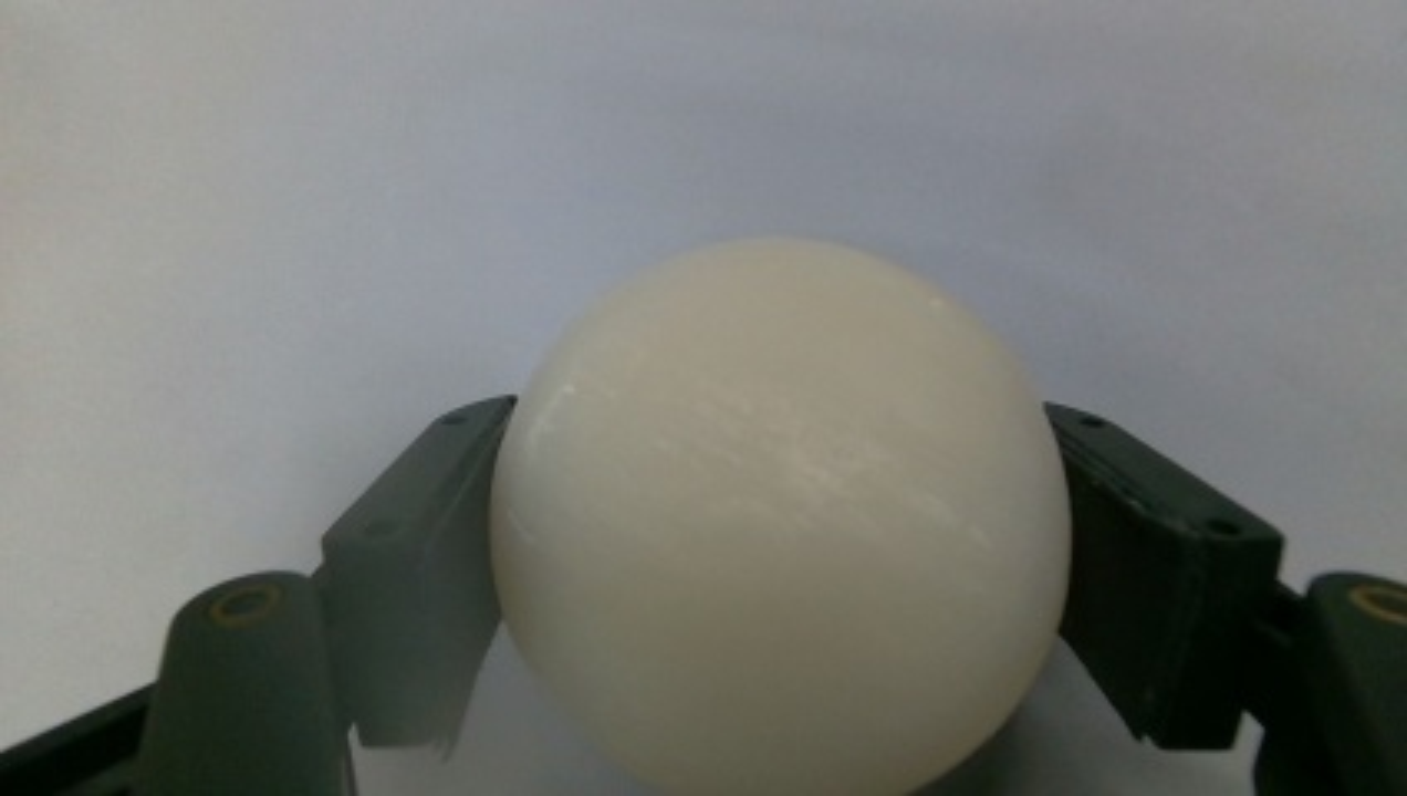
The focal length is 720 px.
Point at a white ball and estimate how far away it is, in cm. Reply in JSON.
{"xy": [784, 512], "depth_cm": 6.4}
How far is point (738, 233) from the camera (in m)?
0.126
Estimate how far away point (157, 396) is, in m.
0.127
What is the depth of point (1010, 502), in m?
0.067
